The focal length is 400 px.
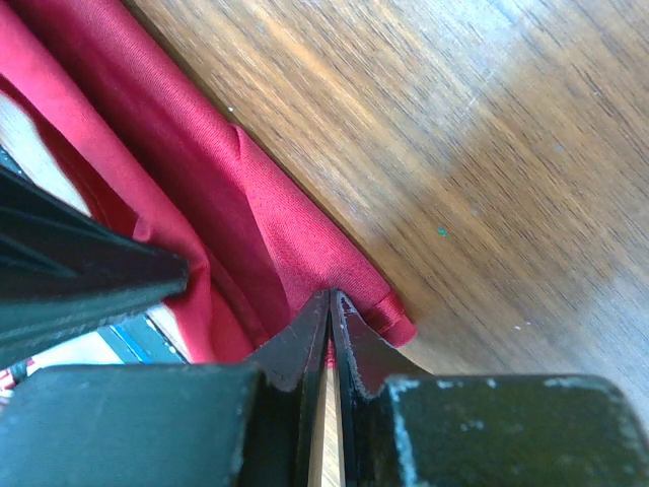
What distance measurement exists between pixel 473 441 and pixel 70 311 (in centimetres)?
11.8

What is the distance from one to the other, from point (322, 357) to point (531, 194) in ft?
0.21

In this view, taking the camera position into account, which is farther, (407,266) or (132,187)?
(132,187)

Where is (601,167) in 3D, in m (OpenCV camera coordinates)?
(0.058, -0.018, 0.085)

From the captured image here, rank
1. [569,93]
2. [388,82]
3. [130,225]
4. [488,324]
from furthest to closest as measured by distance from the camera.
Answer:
[130,225]
[488,324]
[388,82]
[569,93]

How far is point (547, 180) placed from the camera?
0.09 m

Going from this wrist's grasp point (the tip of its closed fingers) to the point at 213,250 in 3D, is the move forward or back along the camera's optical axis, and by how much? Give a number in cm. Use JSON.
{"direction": "forward", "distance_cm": 2.0}

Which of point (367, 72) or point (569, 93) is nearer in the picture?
point (569, 93)

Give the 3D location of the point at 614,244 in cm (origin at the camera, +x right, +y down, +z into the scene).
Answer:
(6.5, -0.1, 9.2)

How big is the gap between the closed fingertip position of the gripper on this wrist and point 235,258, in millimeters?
44

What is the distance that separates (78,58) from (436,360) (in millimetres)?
181

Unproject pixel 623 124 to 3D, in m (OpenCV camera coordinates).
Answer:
(0.059, -0.025, 0.079)

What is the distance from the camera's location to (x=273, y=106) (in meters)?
0.13

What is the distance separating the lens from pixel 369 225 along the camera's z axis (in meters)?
0.13

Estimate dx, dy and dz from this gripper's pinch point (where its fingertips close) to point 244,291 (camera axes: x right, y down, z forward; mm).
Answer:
(-36, 0, 22)

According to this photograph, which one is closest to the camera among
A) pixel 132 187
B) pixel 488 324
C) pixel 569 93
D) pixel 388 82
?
pixel 569 93

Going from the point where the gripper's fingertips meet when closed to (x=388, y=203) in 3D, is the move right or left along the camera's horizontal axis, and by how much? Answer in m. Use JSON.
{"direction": "right", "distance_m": 0.018}

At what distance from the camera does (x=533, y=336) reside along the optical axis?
0.380 feet

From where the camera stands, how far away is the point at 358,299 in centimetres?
14.0

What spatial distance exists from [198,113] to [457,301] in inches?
4.26

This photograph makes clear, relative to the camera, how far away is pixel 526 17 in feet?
0.26

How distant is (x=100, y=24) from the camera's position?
14.1 centimetres

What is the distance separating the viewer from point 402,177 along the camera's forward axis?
11.4 cm

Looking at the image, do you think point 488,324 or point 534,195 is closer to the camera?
point 534,195

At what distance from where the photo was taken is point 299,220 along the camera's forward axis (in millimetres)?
138

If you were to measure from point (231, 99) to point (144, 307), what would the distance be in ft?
0.25
